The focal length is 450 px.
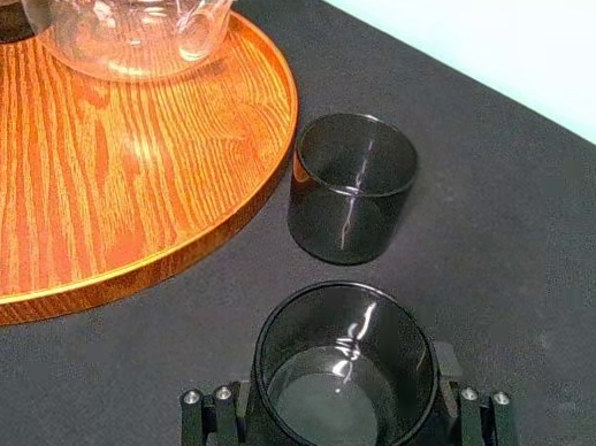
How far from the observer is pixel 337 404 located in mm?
191

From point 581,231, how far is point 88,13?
35.2 cm

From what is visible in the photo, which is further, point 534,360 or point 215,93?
point 215,93

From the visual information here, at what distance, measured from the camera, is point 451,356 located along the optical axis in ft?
0.54

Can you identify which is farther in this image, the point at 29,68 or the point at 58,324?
the point at 29,68

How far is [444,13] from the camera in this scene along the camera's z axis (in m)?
0.39

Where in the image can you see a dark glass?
[346, 361]

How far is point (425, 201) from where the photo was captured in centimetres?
29.3

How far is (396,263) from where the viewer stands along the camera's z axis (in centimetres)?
25.9

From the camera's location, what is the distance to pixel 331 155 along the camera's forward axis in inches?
10.73

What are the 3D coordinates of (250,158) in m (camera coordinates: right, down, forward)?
(-0.031, -0.043, 0.301)

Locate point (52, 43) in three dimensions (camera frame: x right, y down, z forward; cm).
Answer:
(-16.8, -12.4, 31.9)

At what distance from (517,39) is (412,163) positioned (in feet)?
0.67

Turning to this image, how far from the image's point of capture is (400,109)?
1.160 ft

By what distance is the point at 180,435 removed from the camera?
19.3cm

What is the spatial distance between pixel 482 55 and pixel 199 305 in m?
0.32

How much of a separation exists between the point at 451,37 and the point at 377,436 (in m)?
0.35

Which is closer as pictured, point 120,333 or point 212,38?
point 120,333
